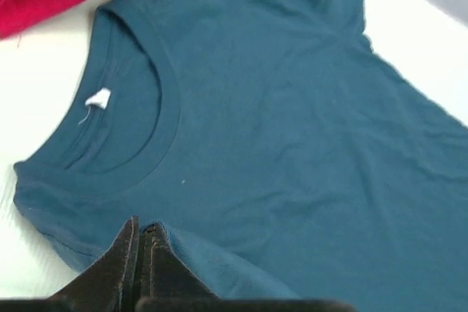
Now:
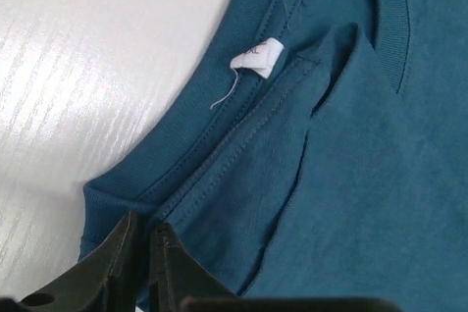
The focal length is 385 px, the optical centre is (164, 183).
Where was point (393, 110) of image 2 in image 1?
[177, 120]
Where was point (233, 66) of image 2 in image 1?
[86, 103]
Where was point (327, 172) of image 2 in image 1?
[147, 152]
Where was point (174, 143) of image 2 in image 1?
[61, 143]
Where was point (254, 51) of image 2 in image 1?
[96, 95]
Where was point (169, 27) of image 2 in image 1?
[52, 89]
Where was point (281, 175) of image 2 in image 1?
[120, 153]
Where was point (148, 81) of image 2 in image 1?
[44, 115]
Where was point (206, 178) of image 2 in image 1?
[80, 157]
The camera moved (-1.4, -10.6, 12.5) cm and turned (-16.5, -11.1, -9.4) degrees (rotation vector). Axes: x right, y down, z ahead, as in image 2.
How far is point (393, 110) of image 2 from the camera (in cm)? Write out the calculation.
Same point in image 1: (177, 120)
Lens distortion: small
Corrected for the turn = (177, 120) rotated by (16.5, 11.1, 9.4) degrees = (280, 3)
Parallax in x = 280 - 393 = -113 px
Pixels from centre = 280 - 164 = 116 px
Depth = (focal length · move right - pixels from centre · move ahead) / parallax = (385 · (-1.4) - 116 · 12.5) / (-113) = (-539 - 1450) / (-113) = -1989 / (-113) = 17.6 cm
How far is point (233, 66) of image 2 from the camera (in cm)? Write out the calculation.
Same point in image 1: (86, 103)
Lens distortion: small
Corrected for the turn = (86, 103) rotated by (16.5, 11.1, 9.4) degrees = (182, -28)
Parallax in y = -28 - 66 = -94 px
Pixels from centre = -28 - 183 = -211 px
Depth = (focal length · move down - pixels from centre · move ahead) / parallax = (385 · (-10.6) - (-211) · 12.5) / (-94) = (-4081 - (-2637.5)) / (-94) = -1443.5 / (-94) = 15.4 cm
